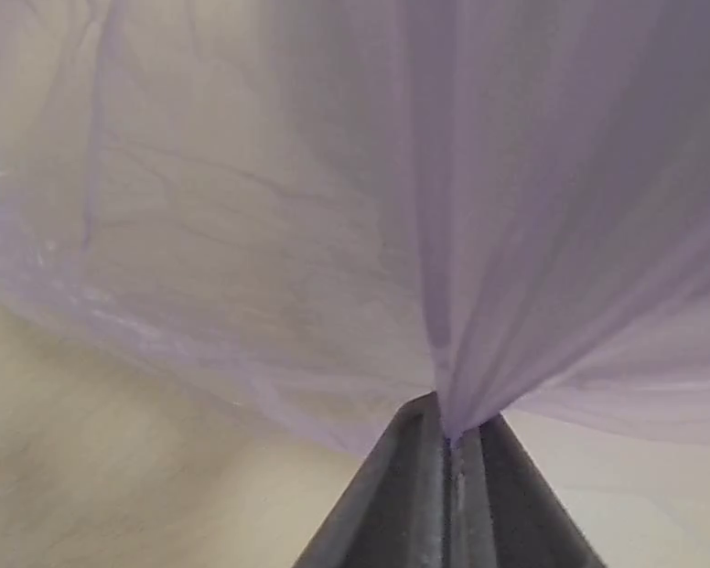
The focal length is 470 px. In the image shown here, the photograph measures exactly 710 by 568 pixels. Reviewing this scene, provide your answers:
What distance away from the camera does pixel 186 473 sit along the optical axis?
0.16 metres

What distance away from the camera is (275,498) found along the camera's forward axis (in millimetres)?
159

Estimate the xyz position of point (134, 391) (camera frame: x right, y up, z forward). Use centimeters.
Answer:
(-7.4, -3.8, 16.0)

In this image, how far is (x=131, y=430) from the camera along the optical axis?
0.16 meters

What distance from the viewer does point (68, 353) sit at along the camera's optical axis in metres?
0.16

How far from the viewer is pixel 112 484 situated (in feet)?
0.52

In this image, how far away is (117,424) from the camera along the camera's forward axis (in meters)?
0.16

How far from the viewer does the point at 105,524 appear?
0.510ft

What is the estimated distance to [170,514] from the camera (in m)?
0.16

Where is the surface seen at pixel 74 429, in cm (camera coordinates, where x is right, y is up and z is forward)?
(-9.8, -5.4, 16.0)

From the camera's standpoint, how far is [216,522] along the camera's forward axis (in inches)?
6.28
